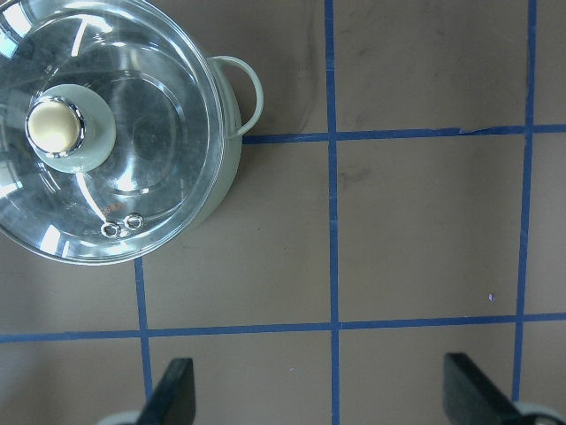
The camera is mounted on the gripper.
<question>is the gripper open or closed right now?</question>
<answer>Open, fingers wide apart</answer>
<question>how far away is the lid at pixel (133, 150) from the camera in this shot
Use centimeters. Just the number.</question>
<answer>37.5</answer>
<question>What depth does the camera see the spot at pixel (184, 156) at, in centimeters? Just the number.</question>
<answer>37.7</answer>
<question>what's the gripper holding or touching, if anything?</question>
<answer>It isn't holding anything; there's only tiled surface visible between the fingers.</answer>
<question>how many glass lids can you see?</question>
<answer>Just one</answer>
